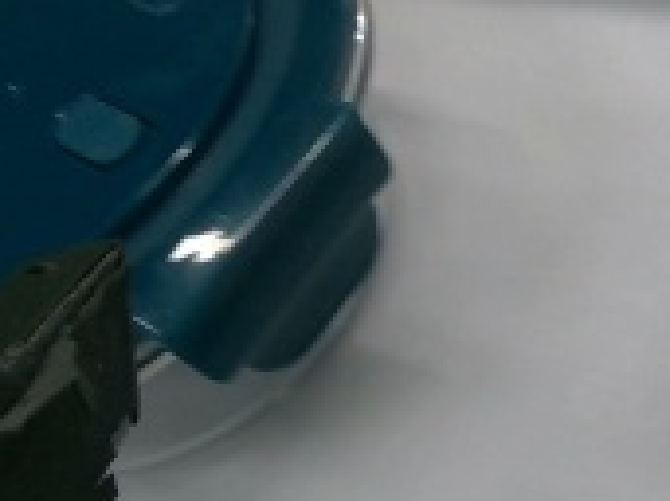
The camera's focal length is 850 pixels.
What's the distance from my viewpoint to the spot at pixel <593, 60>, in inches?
8.6
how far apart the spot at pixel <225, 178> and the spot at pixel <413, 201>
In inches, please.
3.2
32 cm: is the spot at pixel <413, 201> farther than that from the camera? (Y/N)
N
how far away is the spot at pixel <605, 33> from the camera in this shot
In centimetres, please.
22.3
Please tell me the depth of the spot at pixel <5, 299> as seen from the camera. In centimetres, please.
8.4
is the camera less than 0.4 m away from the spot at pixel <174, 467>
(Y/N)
Y
